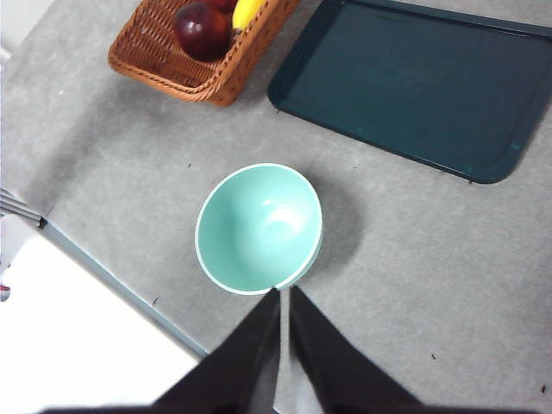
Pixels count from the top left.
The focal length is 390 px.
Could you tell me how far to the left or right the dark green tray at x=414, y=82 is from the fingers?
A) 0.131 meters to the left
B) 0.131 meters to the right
B) 0.131 meters to the right
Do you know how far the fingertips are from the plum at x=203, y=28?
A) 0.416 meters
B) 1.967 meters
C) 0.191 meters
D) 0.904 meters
A) 0.416 meters
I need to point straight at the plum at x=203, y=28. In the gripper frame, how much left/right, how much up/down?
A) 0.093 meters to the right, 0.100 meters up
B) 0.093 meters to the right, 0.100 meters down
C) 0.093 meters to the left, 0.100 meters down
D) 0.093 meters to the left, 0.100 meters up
D) 0.093 meters to the left, 0.100 meters up
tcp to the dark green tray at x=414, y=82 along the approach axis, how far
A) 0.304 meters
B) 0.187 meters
A) 0.304 meters
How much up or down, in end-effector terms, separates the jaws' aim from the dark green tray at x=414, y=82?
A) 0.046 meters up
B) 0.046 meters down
A) 0.046 meters up
